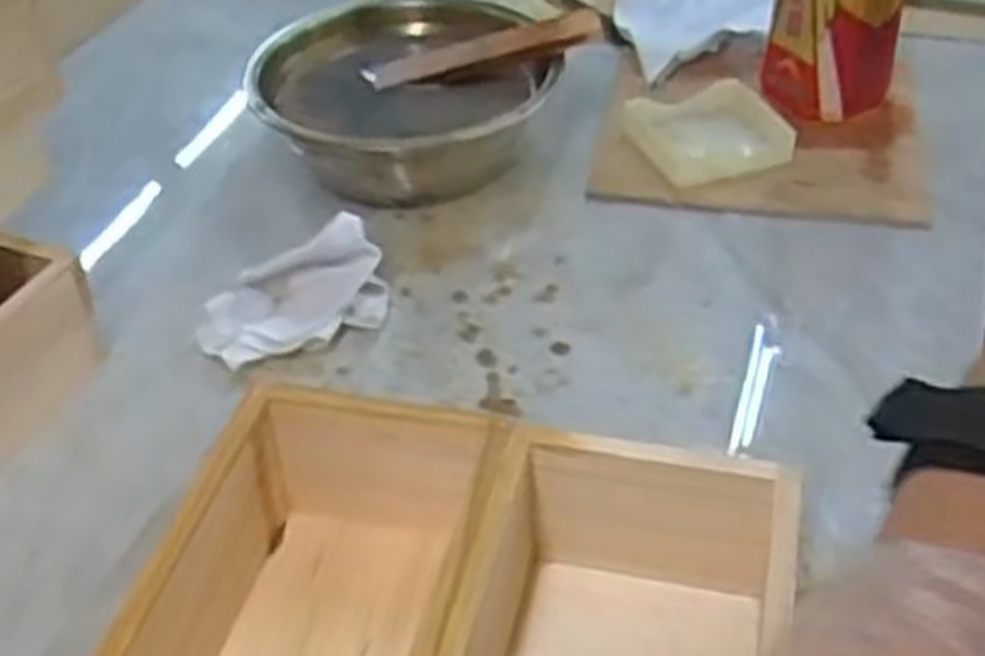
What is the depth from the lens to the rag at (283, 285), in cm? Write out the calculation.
Opposite edges: (206, 355), (379, 247)
Actual size across the line of sight: about 9.7 cm
Size in pixels = sqrt((379 - 206)^2 + (355 - 247)^2) = 204 px
Focal length: about 1260 px
Depth = focal length * actual size / size in pixels = 1260 * 9.7 / 204 = 59.9 cm
